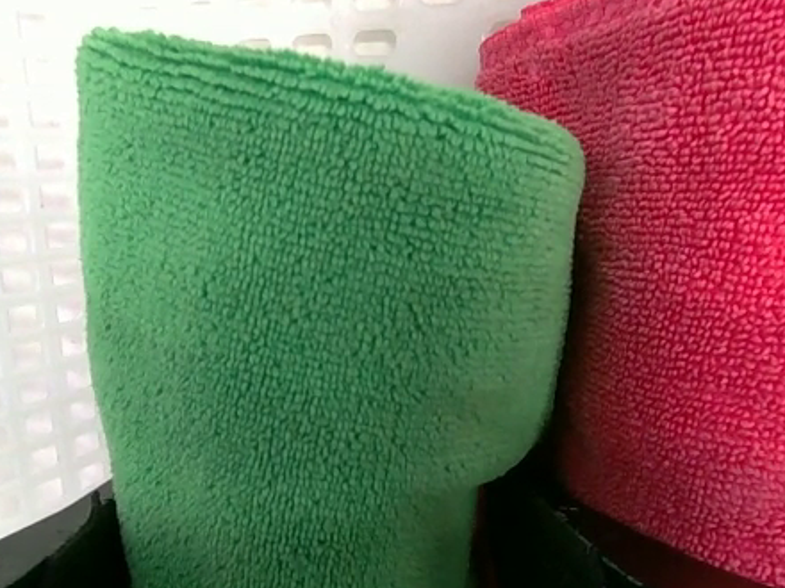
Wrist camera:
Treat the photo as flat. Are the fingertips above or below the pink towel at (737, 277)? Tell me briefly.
In the photo, the fingertips are below the pink towel at (737, 277).
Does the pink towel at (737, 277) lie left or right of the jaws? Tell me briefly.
Should be right.
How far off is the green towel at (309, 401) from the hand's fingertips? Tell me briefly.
68 mm.
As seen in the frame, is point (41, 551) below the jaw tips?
Yes.
